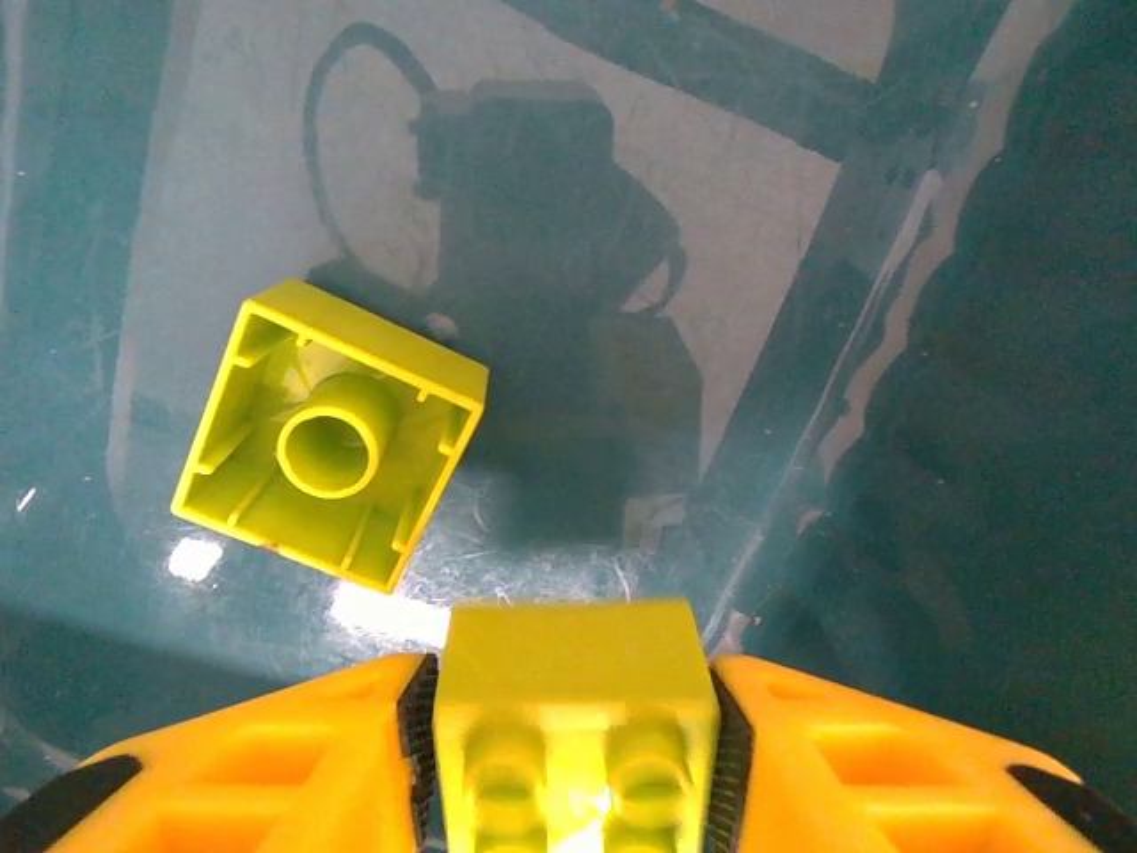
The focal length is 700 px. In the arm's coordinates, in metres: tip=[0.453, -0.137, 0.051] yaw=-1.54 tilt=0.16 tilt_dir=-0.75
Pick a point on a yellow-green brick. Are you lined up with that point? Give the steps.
Yellow-green brick: pixel (565, 725)
Where the gripper would land: (568, 686)
Offset right in the image ≈ -0.002 m
Offset up in the image ≈ 0.007 m, after correcting for the viewing angle (in raw pixels, the point is below the landing spot)
Image right, in the arm's axes = (cos(yaw), sin(yaw)) = (cos(-1.54), sin(-1.54)) = (0.031, -1.000)
Image up, in the arm's axes = (-sin(yaw), cos(yaw)) = (1.000, 0.031)
Move = offset right * image right + offset up * image up = -0.002 * (0.031, -1.000) + 0.007 * (1.000, 0.031) = (0.007, 0.002) m
Goal = tip + move = (0.453, -0.137) + (0.007, 0.002) = (0.460, -0.135) m
Distance to move = sqrt(0.007^2 + 0.002^2) = 0.007 m
Lined up (within 0.02 m)? 0.007 < 0.02, so yes
